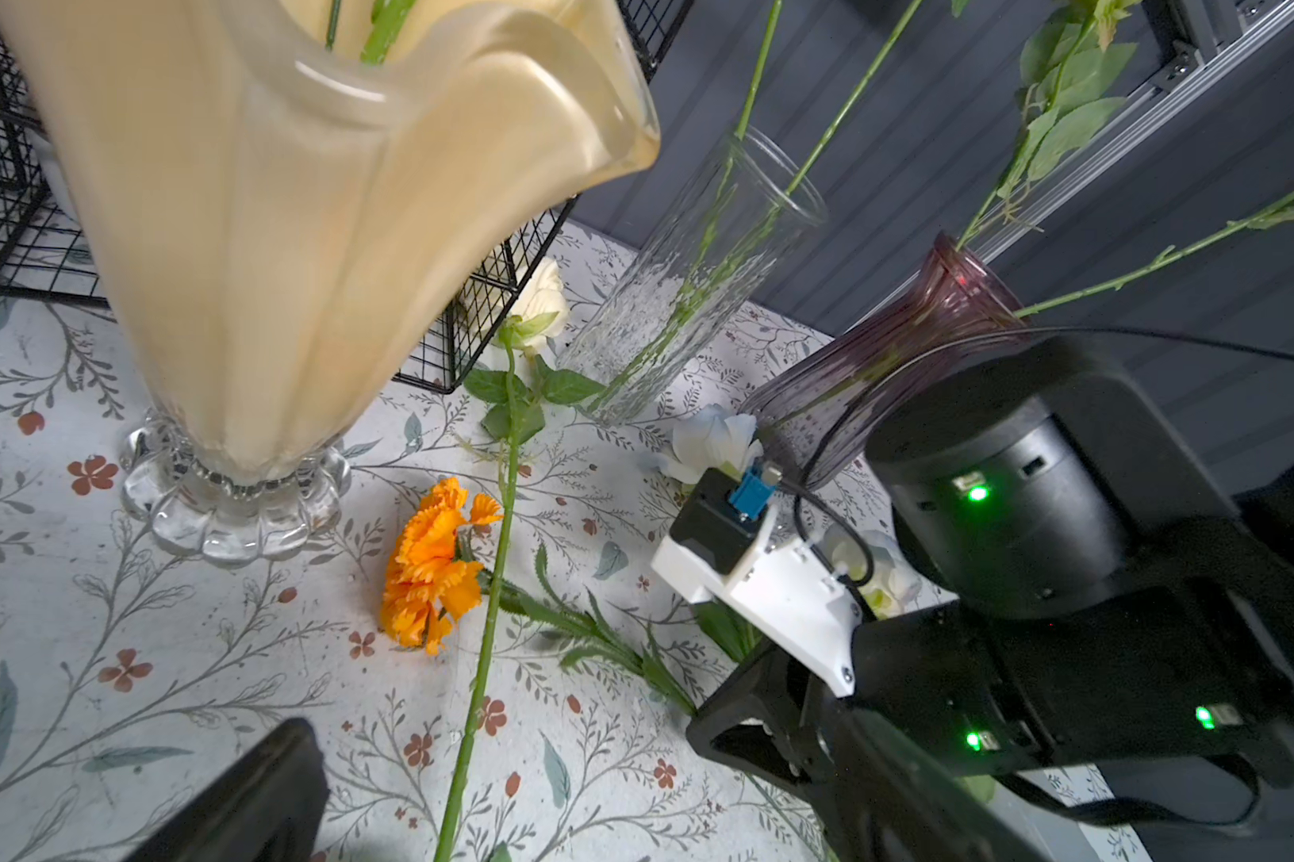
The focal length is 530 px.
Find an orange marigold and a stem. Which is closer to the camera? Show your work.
Orange marigold: pixel (428, 584), depth ≈ 23.7 cm
Stem: pixel (512, 442), depth ≈ 34.2 cm
Compare the depths: 23.7 < 34.2
Answer: orange marigold
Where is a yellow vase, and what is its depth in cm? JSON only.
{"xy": [296, 187], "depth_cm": 9.5}
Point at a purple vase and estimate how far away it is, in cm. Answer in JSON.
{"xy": [957, 299], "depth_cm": 37.2}
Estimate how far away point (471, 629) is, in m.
0.271
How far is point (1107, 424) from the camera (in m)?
0.145
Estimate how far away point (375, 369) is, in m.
0.171
